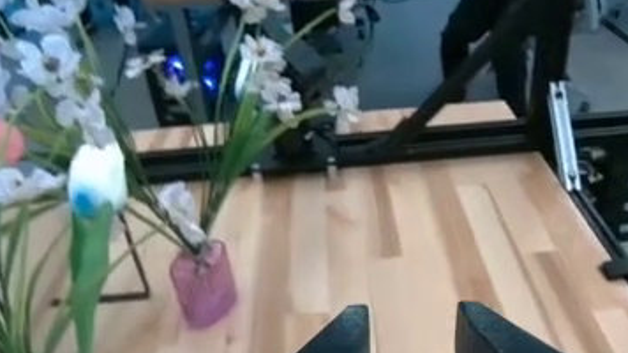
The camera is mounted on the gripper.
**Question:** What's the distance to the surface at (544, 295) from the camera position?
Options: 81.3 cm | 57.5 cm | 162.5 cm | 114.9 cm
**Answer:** 57.5 cm

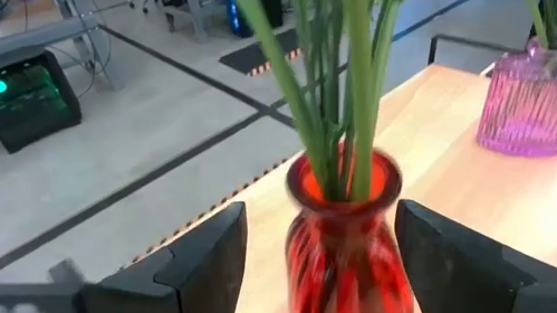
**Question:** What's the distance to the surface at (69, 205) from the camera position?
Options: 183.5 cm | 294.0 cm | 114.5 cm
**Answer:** 183.5 cm

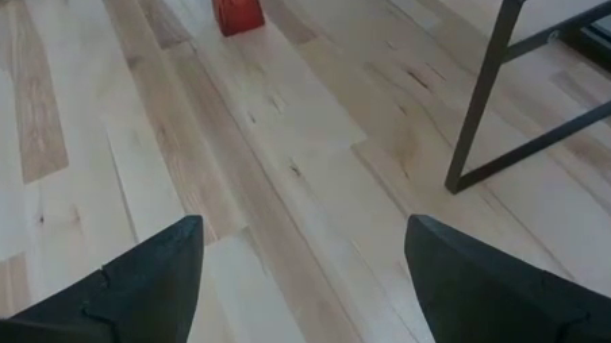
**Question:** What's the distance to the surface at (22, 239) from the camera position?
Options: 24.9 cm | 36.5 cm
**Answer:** 36.5 cm

